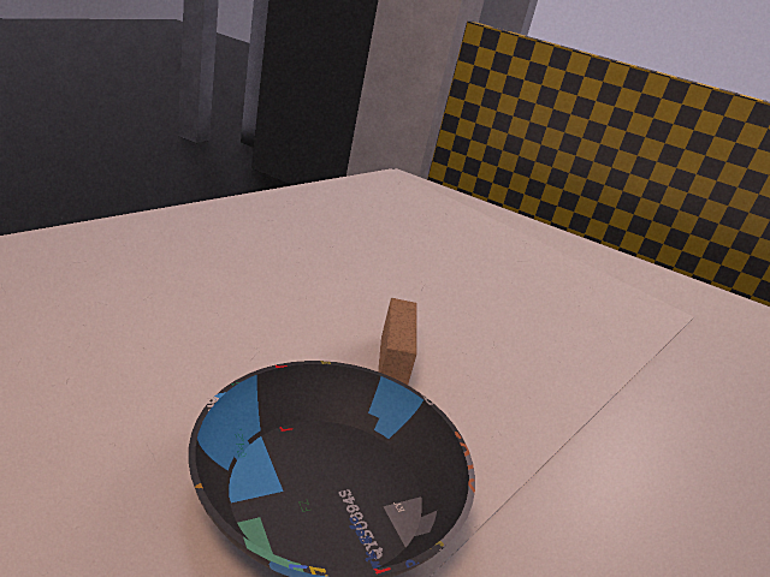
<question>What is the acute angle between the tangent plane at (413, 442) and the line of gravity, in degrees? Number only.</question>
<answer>36</answer>
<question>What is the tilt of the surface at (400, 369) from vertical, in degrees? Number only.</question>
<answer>0</answer>
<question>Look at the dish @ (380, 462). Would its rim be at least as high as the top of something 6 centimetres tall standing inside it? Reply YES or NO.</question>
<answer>NO</answer>
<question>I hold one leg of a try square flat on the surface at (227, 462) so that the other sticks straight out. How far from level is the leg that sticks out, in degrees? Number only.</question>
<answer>39</answer>
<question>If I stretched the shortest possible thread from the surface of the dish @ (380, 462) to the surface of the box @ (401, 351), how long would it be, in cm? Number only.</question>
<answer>2</answer>
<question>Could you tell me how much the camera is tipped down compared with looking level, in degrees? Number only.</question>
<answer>29</answer>
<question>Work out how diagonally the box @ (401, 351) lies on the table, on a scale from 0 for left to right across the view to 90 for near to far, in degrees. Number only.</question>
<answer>87</answer>
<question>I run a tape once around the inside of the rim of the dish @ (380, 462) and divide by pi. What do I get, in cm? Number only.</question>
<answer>12</answer>
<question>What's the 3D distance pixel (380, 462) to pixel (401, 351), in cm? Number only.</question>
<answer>7</answer>
